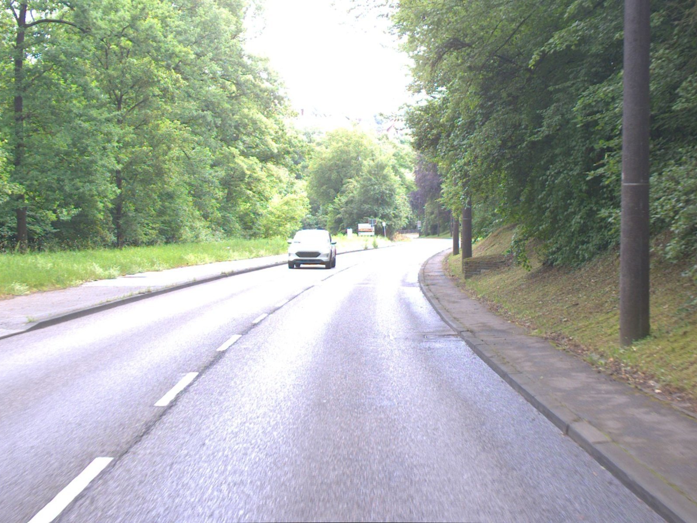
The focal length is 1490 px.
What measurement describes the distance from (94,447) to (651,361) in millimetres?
6732

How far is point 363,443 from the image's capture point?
1090cm

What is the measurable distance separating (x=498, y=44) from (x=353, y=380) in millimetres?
17103

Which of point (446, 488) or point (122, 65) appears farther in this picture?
point (122, 65)

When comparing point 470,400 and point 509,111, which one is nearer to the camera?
point 470,400

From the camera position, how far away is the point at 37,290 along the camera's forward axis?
34681mm

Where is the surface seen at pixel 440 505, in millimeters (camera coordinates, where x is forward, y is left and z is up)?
(8521, -522, -1385)

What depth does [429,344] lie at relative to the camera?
20944mm

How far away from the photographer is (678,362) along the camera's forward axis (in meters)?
14.4

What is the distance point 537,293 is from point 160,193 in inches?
1842

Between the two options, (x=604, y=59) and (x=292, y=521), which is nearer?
(x=292, y=521)

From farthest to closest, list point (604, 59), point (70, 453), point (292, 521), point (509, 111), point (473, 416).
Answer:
point (509, 111), point (604, 59), point (473, 416), point (70, 453), point (292, 521)

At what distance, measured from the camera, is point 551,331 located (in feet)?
71.2

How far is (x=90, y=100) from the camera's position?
60443mm

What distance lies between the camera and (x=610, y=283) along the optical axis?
25140 millimetres

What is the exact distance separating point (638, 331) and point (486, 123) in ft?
52.5

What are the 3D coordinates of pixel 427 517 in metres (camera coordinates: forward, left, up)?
(8.15, -0.43, -1.39)

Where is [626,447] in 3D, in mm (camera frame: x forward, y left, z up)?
(10136, -1886, -1253)

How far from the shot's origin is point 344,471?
966cm

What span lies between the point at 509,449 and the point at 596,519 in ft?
9.09

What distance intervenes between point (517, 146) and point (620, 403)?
17.9 metres

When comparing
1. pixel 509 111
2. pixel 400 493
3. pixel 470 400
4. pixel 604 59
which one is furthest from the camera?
pixel 509 111

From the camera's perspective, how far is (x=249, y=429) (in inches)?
462
